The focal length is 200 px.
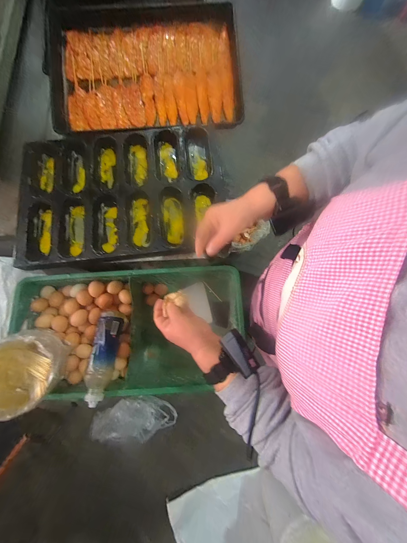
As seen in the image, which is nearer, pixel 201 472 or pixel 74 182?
pixel 74 182

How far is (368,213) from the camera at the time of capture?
0.650 feet

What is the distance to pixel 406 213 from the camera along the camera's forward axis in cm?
16.9

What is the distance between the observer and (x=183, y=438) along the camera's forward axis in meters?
1.16

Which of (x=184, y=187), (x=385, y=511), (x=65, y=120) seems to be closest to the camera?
(x=385, y=511)

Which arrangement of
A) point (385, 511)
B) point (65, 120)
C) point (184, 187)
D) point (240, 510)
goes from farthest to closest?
point (240, 510), point (65, 120), point (184, 187), point (385, 511)

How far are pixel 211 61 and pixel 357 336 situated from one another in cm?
92.2

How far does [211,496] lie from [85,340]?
113.2cm

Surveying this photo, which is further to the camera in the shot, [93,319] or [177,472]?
[177,472]

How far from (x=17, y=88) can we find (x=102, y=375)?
126.5 cm

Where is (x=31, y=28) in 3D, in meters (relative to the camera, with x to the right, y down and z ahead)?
(-0.773, -1.091, 0.886)

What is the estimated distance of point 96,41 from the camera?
662 millimetres

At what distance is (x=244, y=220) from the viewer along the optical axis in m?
0.33

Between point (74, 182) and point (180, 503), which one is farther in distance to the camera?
point (180, 503)

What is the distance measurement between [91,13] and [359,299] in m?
1.20

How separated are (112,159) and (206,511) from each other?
167.3cm

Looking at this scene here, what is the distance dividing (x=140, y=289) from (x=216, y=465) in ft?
3.73

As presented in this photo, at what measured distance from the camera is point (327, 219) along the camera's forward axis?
10.02 inches

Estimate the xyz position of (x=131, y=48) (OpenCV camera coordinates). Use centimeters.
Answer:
(-24.1, -75.3, 66.4)

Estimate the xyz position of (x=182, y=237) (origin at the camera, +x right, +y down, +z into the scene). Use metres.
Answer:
(-0.061, -0.100, 0.585)

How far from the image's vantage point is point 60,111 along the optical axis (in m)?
0.65

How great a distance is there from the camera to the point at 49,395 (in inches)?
19.74

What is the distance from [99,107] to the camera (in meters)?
0.65
